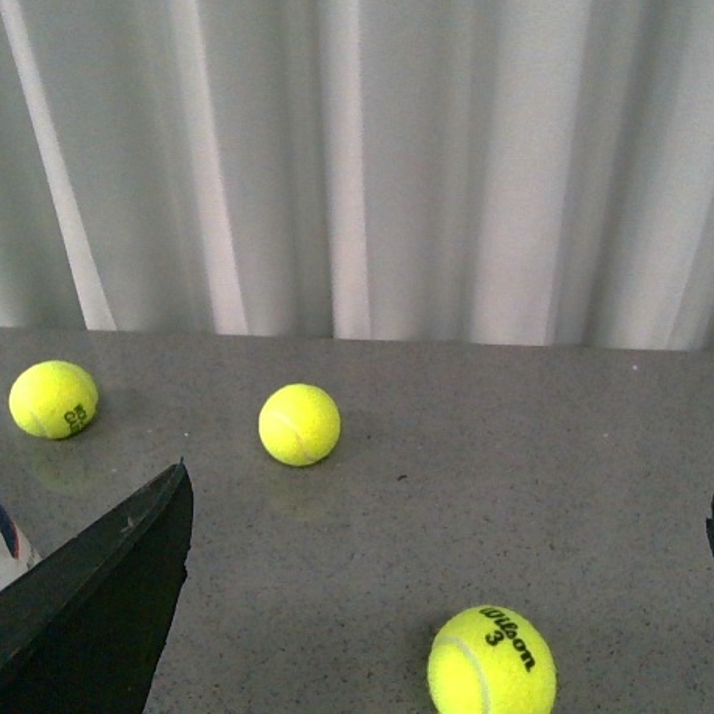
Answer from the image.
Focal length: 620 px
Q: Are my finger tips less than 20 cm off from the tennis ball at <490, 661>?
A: no
